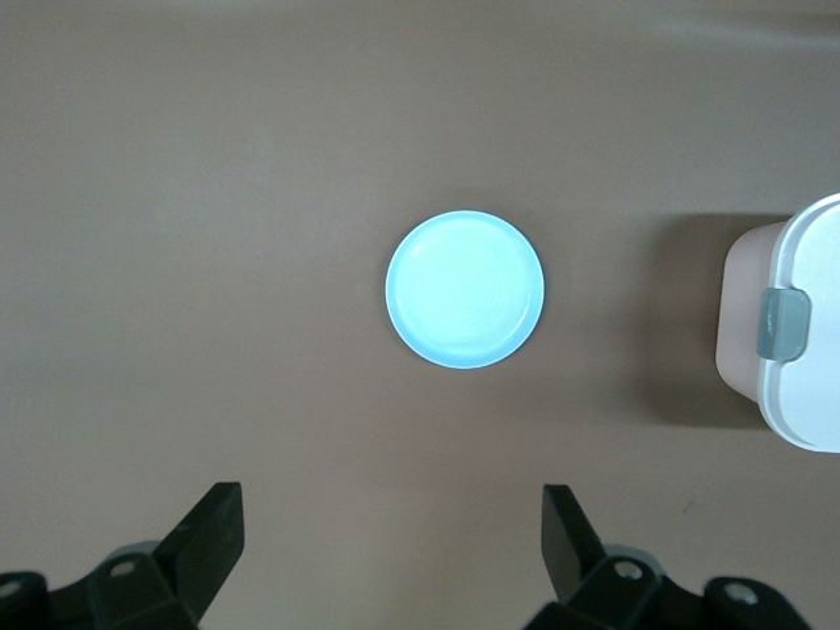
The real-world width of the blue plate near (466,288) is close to 7 in.
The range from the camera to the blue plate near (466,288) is 24 in.
